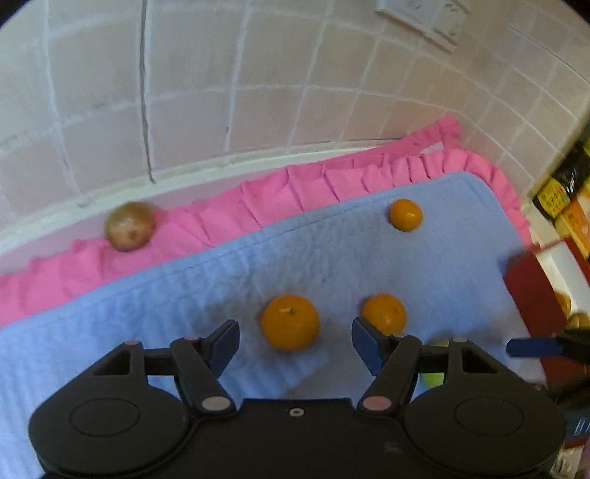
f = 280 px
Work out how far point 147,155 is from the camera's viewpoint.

Approx. 8.0 inches.

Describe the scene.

A black gripper reaches over a blue cloth with a pink ruffled edge, where several small orange fruits and a brownish round fruit are scattered. A green object is partly hidden behind the gripper, and a dark red box and a dark bottle with a yellow label sit at the right. A tiled wall runs along the back.

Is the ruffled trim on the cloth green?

No, the ruffled trim is pink.

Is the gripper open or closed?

Open

